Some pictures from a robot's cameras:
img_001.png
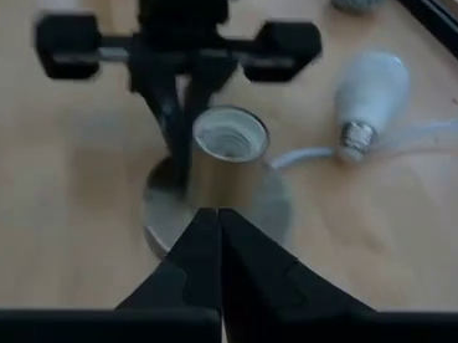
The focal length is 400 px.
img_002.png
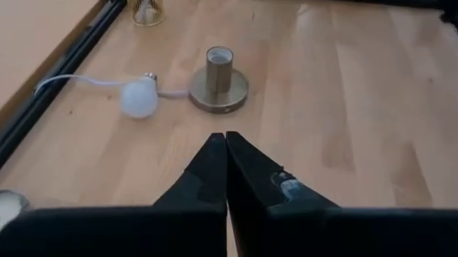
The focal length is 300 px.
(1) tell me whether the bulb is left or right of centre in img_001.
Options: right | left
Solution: right
